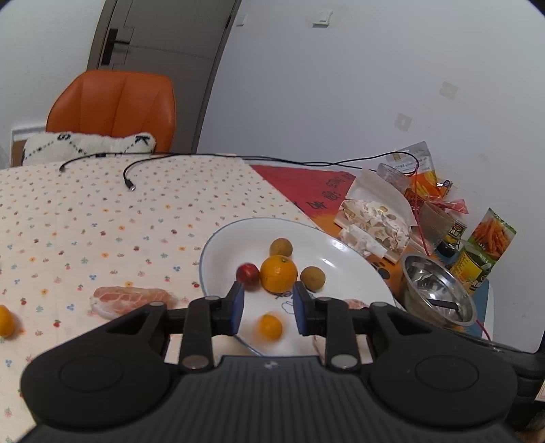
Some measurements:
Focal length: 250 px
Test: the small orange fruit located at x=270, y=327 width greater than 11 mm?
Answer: Yep.
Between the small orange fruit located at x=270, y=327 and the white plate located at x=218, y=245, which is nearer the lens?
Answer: The small orange fruit.
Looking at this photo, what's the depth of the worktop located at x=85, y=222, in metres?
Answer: About 0.251 m.
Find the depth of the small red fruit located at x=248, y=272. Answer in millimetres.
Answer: About 239 mm.
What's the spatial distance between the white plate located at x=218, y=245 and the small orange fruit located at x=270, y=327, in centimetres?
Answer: About 9.5 cm.
